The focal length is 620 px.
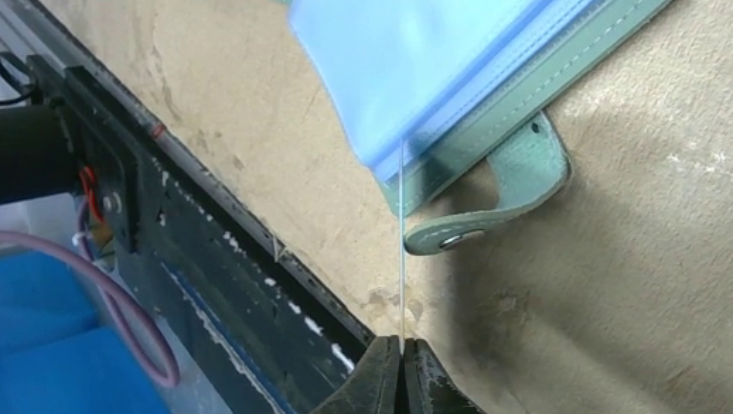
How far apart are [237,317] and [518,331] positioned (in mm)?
185

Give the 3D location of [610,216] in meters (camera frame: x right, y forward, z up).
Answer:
(0.055, 0.136, -0.002)

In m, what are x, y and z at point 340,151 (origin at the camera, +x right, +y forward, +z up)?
(-0.009, 0.215, 0.019)

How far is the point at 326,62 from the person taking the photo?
0.612 feet

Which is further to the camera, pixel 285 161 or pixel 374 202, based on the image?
pixel 285 161

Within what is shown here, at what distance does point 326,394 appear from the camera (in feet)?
0.844

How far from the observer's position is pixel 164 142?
35.1 centimetres

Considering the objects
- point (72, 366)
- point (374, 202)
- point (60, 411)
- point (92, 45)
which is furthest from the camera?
point (72, 366)

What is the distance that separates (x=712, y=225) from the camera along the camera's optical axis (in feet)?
0.385

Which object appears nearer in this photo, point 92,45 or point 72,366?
point 92,45

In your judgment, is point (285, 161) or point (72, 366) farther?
point (72, 366)

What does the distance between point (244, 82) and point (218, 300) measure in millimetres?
125

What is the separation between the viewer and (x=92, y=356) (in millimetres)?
502

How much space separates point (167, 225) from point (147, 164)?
37 millimetres

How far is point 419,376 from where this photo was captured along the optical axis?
0.109 meters

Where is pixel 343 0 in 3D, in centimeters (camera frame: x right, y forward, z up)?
(-0.6, 17.4, 5.7)

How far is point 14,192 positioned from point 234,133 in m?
0.224

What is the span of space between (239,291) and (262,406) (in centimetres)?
5.9

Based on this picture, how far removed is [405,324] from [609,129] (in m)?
0.104

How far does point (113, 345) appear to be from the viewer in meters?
0.515

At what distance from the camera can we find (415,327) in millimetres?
205

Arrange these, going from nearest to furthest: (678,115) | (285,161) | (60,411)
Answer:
(678,115), (285,161), (60,411)

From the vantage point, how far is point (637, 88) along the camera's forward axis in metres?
0.124
